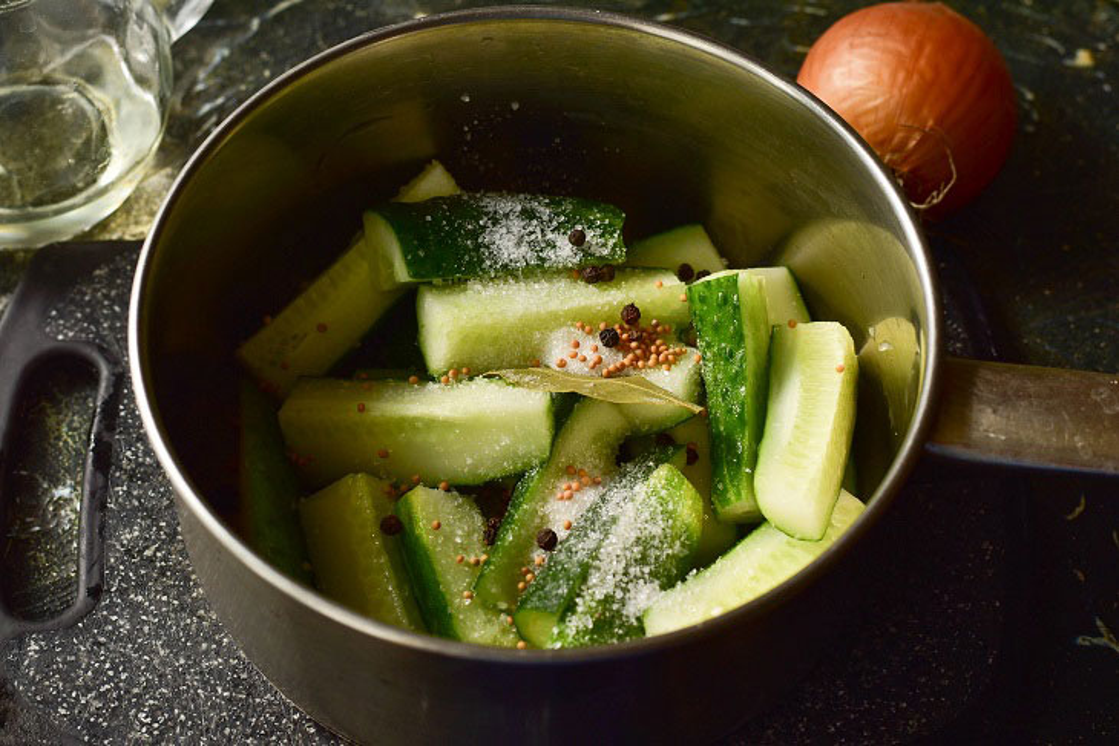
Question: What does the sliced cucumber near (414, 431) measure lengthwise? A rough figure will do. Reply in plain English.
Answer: That's around 7cm.

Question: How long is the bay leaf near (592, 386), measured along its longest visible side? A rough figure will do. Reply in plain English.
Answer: Roughly 6cm.

